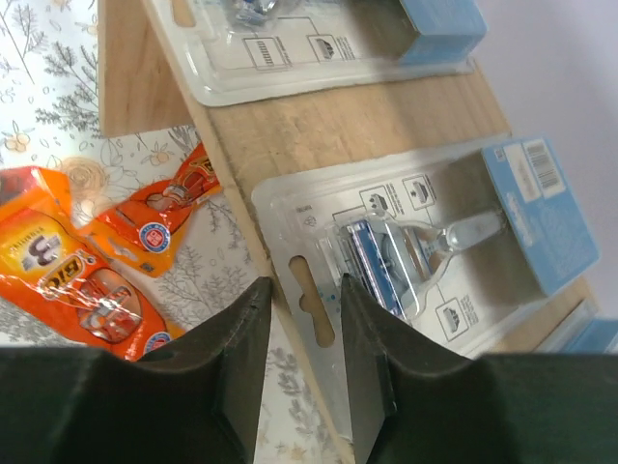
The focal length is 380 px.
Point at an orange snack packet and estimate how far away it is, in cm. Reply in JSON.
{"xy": [140, 232], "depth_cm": 30.3}
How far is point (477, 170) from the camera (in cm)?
21.5
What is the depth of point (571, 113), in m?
0.36
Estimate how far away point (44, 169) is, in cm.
28.2
